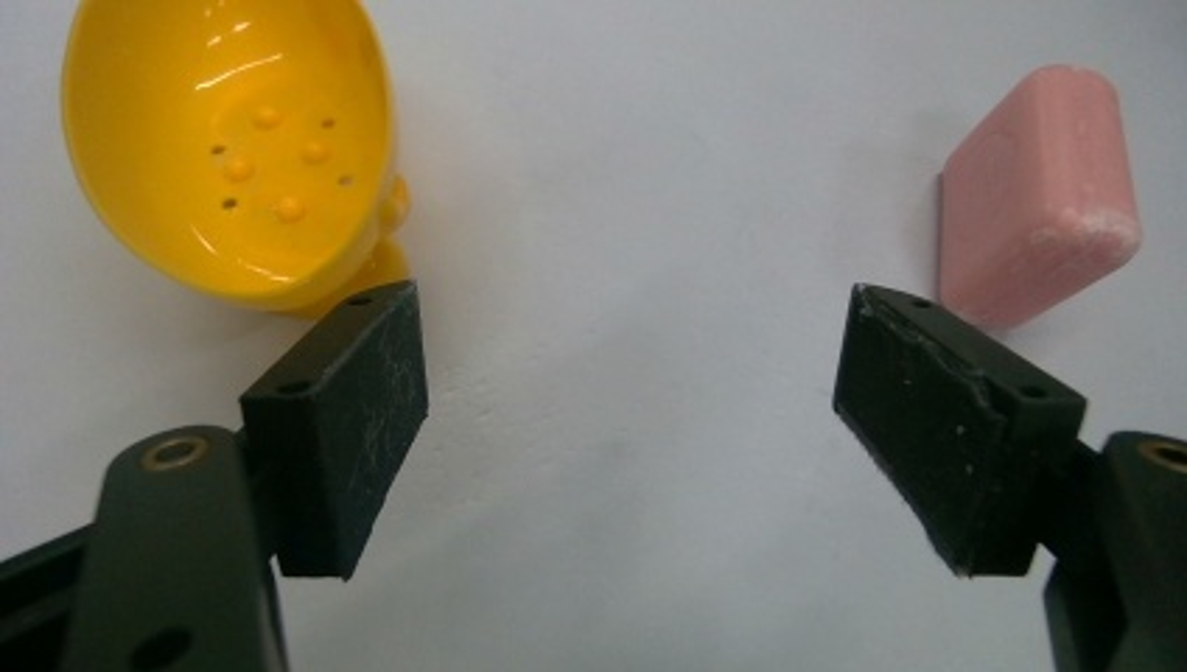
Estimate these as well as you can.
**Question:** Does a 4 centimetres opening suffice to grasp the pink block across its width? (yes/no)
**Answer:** No

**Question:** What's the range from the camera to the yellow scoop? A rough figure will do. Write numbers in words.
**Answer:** Eighteen centimetres

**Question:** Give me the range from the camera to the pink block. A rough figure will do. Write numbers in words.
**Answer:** Seventeen centimetres

